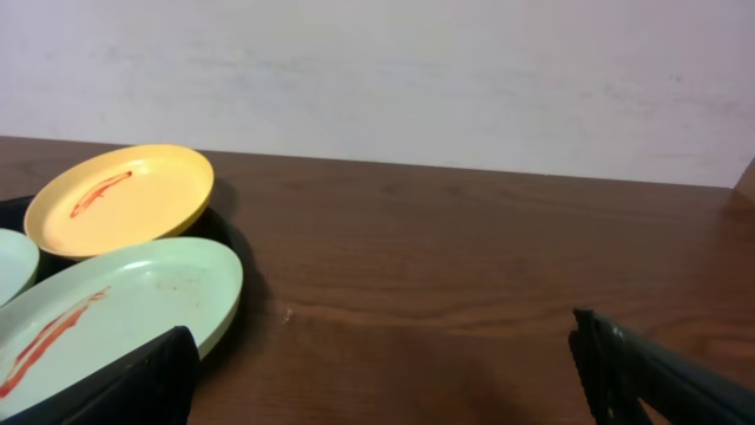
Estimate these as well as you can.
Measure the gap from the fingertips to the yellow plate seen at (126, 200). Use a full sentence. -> Distance from the claw tips to the yellow plate seen at (126, 200) is estimated at 432mm.
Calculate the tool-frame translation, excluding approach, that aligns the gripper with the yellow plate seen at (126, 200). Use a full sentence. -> The alignment correction needed for the yellow plate seen at (126, 200) in gripper coordinates is 278mm to the left and 94mm down.
